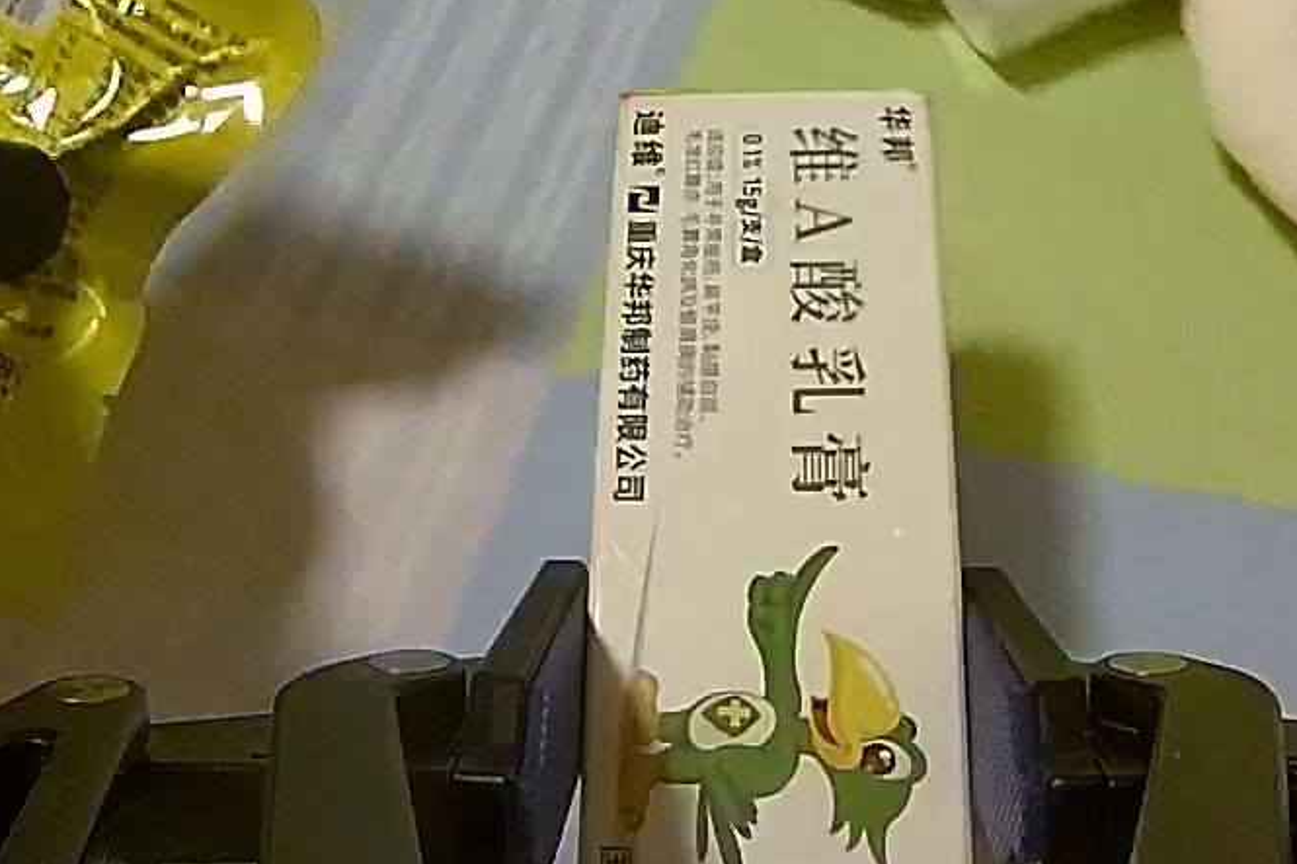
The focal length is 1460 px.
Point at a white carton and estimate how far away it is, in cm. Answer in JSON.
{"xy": [779, 746], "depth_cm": 12.0}
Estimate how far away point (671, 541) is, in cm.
13.2
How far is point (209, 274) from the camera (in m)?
0.26
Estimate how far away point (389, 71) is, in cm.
27.6
